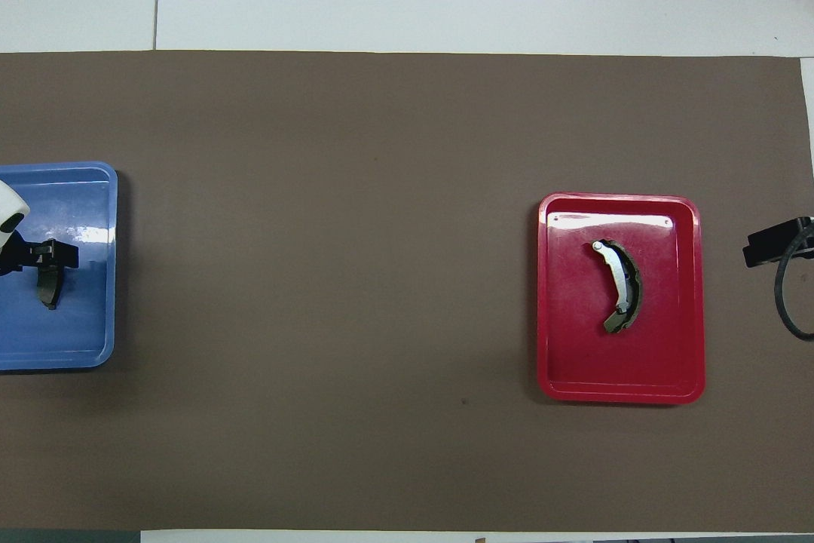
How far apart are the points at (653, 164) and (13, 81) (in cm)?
110.8
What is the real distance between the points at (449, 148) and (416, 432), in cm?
47.5
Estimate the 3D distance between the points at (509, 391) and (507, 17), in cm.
65.0
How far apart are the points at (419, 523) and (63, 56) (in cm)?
99.1
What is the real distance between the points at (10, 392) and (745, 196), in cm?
125.9
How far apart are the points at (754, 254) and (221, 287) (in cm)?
70.9
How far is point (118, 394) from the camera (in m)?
0.83
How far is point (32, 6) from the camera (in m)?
0.92
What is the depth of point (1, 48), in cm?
91.0
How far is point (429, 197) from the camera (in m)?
0.87
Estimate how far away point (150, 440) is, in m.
0.82
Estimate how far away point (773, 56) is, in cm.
89.1
